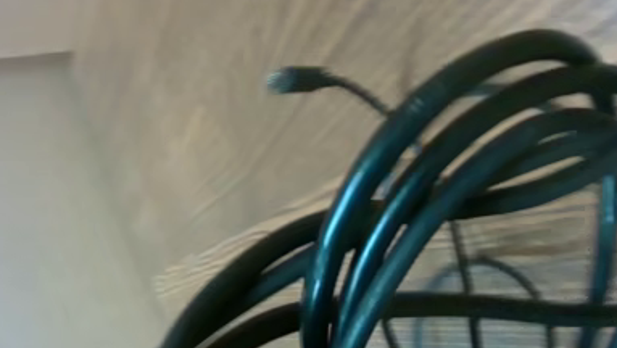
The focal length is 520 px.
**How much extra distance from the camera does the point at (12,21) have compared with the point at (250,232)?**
about 249 millimetres

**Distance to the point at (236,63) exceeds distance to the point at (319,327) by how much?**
about 322 millimetres

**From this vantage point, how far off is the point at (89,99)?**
about 849 millimetres

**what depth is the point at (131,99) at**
about 664 millimetres

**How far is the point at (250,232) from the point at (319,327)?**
about 390 millimetres

